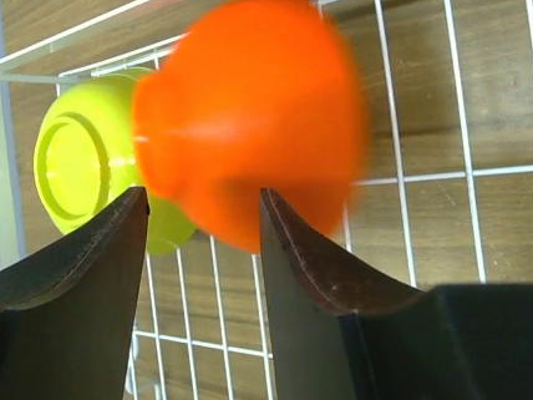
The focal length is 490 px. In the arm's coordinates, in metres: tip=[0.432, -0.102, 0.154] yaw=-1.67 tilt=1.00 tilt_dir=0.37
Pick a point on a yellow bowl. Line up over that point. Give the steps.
Yellow bowl: pixel (85, 163)
Going straight down, the gripper lands at: (238, 193)
Offset right in the picture ~ -0.108 m
Offset up in the picture ~ 0.004 m
Picture right, in the arm's axes = (cos(yaw), sin(yaw)) = (cos(-1.67), sin(-1.67)) = (-0.099, -0.995)
Picture up, in the arm's axes = (-sin(yaw), cos(yaw)) = (0.995, -0.099)
Move = offset right * picture right + offset up * picture up = -0.108 * (-0.099, -0.995) + 0.004 * (0.995, -0.099) = (0.015, 0.107) m
Goal = tip + move = (0.432, -0.102) + (0.015, 0.107) = (0.447, 0.005) m
Length of the move = sqrt(0.015**2 + 0.107**2) = 0.108 m
Lined up before moving (within 0.02 m)? 0.108 >= 0.02, so no
